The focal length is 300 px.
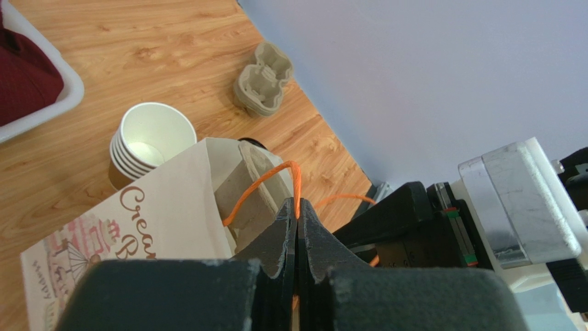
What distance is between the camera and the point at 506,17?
1.965 feet

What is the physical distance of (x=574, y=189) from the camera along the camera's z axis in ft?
0.543

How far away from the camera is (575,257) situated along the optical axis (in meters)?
0.095

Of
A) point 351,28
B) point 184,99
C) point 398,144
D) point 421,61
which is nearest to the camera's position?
point 184,99

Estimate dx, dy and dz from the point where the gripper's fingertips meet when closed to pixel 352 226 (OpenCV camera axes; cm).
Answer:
(3.6, 1.9, 4.5)

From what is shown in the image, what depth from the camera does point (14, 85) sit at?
293 millimetres

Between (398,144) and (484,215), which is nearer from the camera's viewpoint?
(484,215)

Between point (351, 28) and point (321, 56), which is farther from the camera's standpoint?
point (321, 56)

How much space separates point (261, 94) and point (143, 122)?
35.6 centimetres

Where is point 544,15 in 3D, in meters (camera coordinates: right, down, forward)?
(0.476, -0.295, 0.572)

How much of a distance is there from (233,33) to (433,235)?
0.745 meters

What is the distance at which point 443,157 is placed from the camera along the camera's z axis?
78.6 cm

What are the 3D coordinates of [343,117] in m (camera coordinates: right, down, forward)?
(0.132, -0.148, 0.875)

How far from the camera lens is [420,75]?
0.724 m

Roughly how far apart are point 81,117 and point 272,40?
58.4 centimetres

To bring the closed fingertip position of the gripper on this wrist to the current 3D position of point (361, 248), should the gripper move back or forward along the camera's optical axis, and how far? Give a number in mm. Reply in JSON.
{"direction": "forward", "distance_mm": 50}

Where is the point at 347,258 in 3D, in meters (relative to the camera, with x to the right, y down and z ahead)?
(0.013, 0.024, 0.079)

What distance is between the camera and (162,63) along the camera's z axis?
0.581 meters

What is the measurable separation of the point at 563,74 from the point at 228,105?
2.266 feet

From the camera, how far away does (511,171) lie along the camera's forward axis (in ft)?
0.340

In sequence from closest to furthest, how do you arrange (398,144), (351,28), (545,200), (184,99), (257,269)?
(257,269), (545,200), (184,99), (351,28), (398,144)

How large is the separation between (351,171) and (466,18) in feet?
1.460

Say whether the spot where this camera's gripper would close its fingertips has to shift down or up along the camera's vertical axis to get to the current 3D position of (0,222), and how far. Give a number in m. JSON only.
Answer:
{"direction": "down", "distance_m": 0.044}

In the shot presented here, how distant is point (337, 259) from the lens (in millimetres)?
77

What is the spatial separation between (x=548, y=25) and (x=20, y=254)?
3.031 feet

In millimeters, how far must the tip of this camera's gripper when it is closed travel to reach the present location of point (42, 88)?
348

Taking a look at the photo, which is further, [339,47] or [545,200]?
[339,47]
